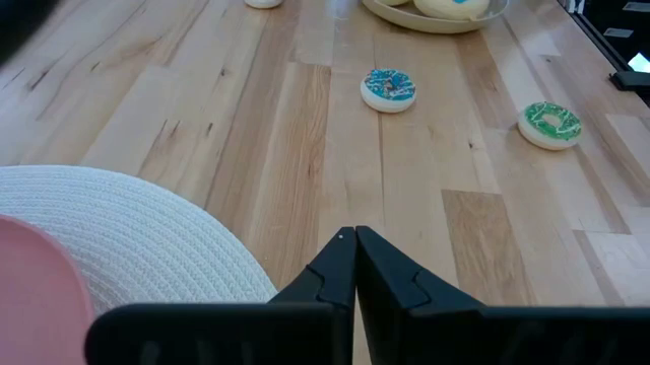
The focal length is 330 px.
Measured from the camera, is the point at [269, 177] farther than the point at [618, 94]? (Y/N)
N
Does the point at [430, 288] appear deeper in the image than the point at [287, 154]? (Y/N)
N
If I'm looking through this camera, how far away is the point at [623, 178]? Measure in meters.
Around 0.265 metres.
